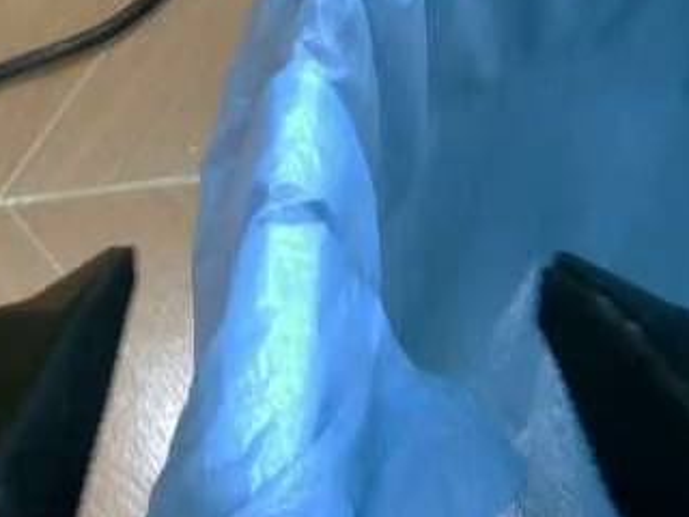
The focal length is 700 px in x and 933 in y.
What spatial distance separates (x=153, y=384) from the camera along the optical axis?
320mm

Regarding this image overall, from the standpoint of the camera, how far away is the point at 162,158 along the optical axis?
13.39 inches

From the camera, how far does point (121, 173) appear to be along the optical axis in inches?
13.30

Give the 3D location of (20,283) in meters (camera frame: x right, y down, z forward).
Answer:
(-0.156, 0.009, 0.325)

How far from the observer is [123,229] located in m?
0.34

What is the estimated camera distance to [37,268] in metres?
0.33

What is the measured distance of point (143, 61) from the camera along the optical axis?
1.145 ft

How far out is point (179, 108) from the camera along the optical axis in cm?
34.5

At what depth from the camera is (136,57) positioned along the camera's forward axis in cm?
34.9

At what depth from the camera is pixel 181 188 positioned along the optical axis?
0.34 m
